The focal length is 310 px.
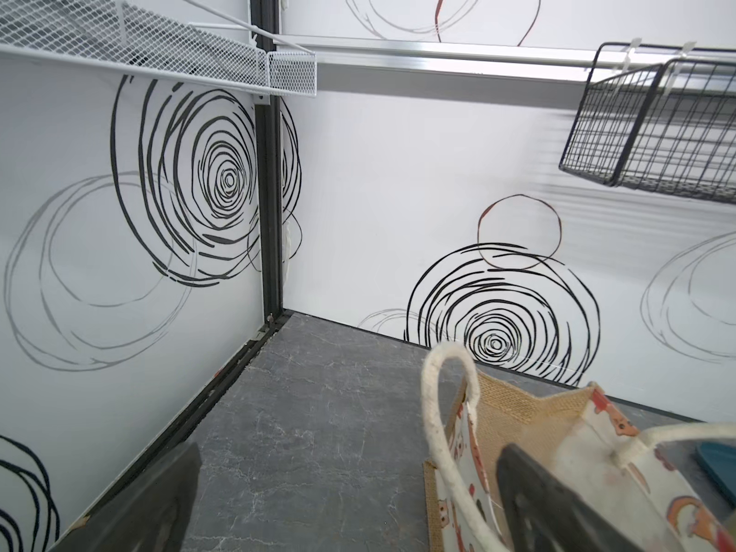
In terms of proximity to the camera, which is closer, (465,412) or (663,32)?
(465,412)

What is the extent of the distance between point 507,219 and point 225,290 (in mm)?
465

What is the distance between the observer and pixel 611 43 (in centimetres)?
36.3

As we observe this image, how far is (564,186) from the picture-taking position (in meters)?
0.471

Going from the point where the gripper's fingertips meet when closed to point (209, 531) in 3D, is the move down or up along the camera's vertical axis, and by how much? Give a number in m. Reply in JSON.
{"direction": "down", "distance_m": 0.175}

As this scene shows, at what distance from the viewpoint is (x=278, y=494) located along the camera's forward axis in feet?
1.040

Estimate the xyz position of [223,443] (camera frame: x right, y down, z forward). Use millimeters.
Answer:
(-173, 186, 355)

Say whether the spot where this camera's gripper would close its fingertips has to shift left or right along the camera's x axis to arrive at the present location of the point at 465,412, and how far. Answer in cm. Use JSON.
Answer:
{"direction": "right", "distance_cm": 8.6}

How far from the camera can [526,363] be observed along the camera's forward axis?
1.878ft

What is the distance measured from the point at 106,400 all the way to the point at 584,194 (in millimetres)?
660

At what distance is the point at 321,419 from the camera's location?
40.4cm

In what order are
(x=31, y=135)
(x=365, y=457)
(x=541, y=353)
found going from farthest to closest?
(x=541, y=353), (x=365, y=457), (x=31, y=135)

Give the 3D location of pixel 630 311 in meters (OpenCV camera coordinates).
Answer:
(0.406, 0.052, 0.509)

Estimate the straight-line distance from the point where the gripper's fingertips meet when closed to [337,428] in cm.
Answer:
33.1

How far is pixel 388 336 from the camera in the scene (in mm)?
611

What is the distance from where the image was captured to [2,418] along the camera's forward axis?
9.09 inches

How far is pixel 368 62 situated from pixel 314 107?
0.404 feet

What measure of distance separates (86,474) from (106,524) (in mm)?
383

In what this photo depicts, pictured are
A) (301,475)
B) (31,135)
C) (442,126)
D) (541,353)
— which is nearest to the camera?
(31,135)

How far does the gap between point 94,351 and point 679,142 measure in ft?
2.264

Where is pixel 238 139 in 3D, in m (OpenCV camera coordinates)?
(-0.196, -0.191, 0.451)

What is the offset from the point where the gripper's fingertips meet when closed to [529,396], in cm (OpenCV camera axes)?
(14.8, 4.9, 18.9)

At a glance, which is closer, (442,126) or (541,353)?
(442,126)

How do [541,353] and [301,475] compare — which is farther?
[541,353]

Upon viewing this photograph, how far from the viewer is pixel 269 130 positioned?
0.488 meters

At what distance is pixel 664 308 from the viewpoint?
19.53 inches

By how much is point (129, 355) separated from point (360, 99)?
1.498ft
